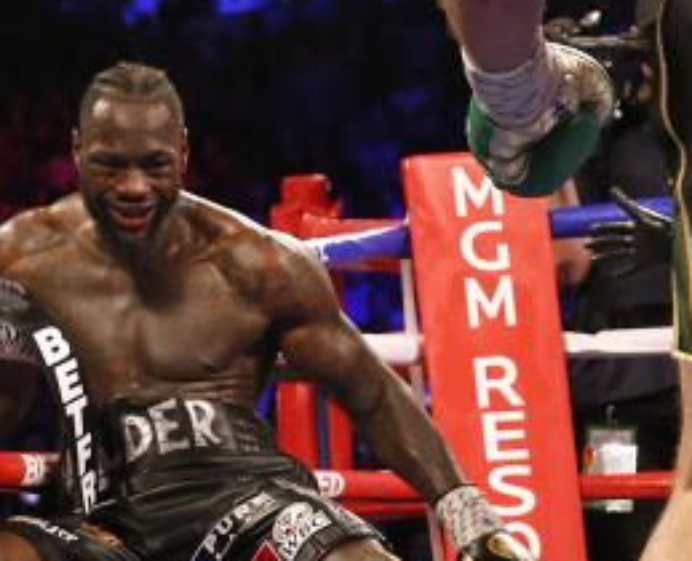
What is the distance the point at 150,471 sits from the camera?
2227mm

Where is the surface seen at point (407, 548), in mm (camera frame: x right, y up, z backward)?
(168, -735, -5997)

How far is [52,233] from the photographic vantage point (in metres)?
2.40

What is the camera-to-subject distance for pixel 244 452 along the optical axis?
7.38ft

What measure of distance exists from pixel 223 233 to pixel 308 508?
0.36m

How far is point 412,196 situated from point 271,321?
2.00ft

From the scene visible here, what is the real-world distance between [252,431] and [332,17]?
5716mm

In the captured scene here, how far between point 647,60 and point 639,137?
2.14 metres

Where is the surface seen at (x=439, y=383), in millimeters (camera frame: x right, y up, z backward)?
(122, -134, -2864)

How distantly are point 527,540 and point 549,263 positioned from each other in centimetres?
37

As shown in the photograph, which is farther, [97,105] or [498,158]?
[97,105]

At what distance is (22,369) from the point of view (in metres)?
2.39

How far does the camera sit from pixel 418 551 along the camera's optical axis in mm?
5910

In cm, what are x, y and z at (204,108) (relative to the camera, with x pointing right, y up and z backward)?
(-52, 63, -812)

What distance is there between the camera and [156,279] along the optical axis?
233cm

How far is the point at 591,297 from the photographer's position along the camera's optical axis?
3311 millimetres

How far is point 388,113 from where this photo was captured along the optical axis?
7614 millimetres

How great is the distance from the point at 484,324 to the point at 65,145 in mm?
5680

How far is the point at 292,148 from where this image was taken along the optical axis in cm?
784
